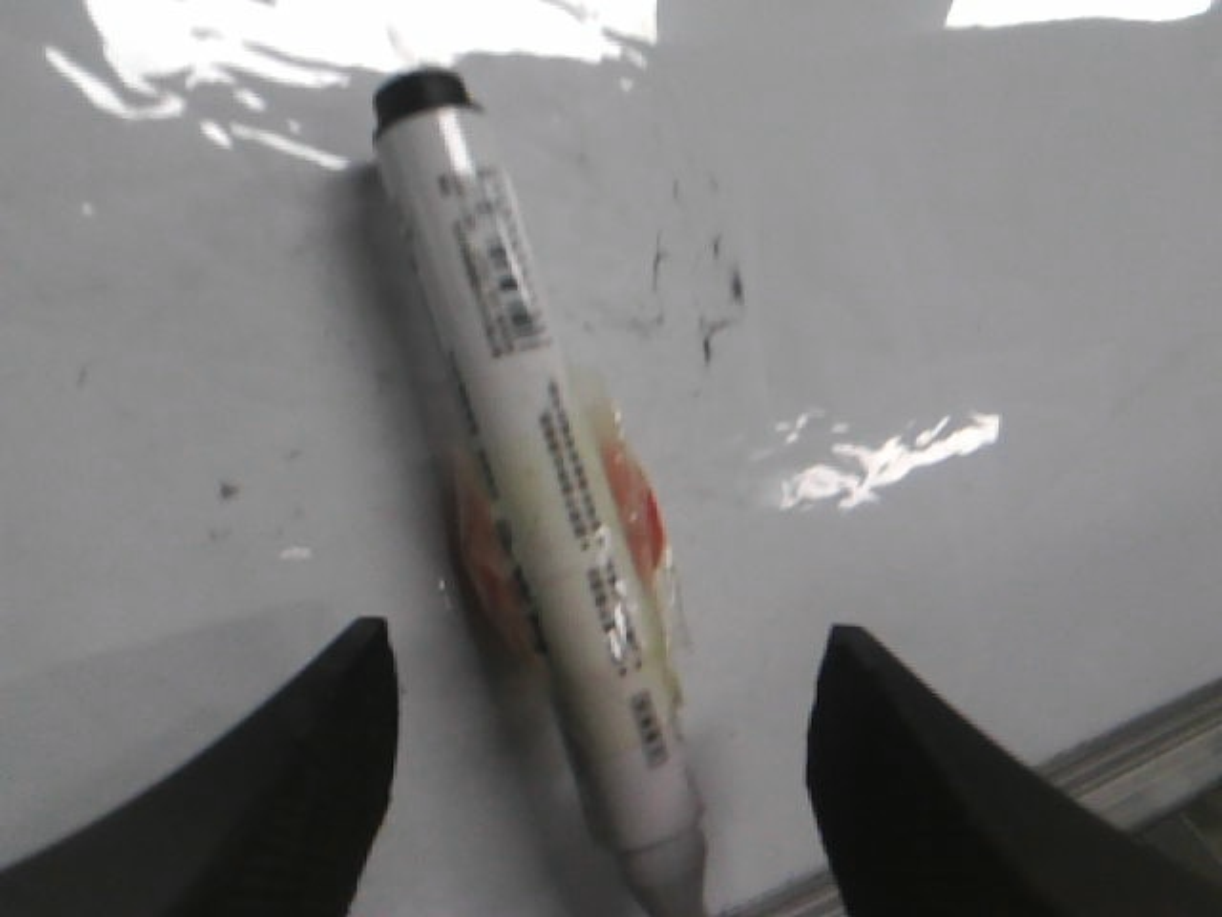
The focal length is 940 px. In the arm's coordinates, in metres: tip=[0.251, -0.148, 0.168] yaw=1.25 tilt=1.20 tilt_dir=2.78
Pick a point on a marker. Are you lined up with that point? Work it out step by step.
Marker: pixel (545, 505)
Where the gripper would land if lowered straight down: (594, 740)
Error right in the image: about -0.010 m
Error up in the image: about 0.021 m
Image right, in the arm's axes = (cos(yaw), sin(yaw)) = (cos(1.25), sin(1.25)) = (0.315, 0.949)
Image up, in the arm's axes = (-sin(yaw), cos(yaw)) = (-0.949, 0.315)
Move = error right * image right + error up * image up = -0.010 * (0.315, 0.949) + 0.021 * (-0.949, 0.315) = (-0.023, -0.003) m
Target = tip + move = (0.251, -0.148) + (-0.023, -0.003) = (0.228, -0.151) m
Distance to move = sqrt((-0.023)^2 + (-0.003)^2) = 0.023 m
Lined up (within 0.02 m)? 0.023 >= 0.02, so no
